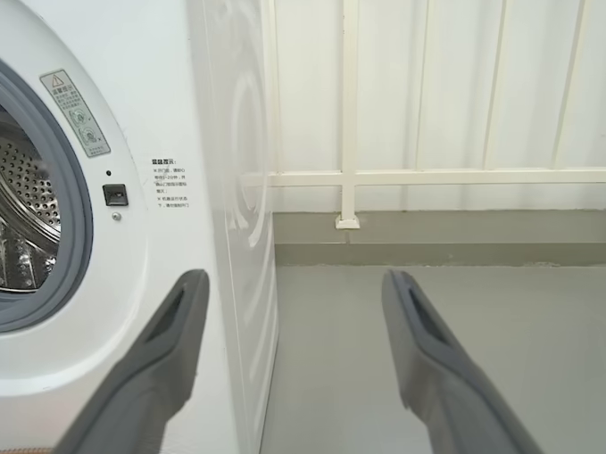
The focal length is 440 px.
What is the depth value of the point at (320, 391)? No need to be exact. Write numbers in words.
Eighty-four centimetres.
Judge whether the white railing seen at (514, 176) lies more than 200 centimetres away from the camera. Reply YES or NO.
NO.
How far does the camera sit from the point at (341, 301)? No need to be exact. Write numbers in words.
One hundred fifteen centimetres.
